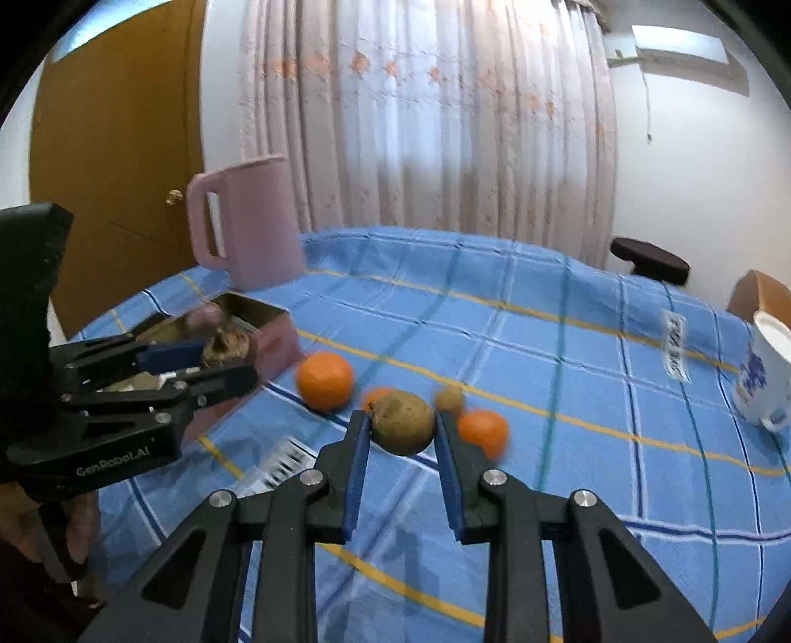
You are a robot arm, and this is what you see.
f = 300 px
In reality, the orange located at (325, 376) is 4.6 cm wide.
To grasp the small round olive-brown fruit located at (402, 420), the gripper must open about 2.4 cm.
The pink jug sits 43.9 cm from the camera.
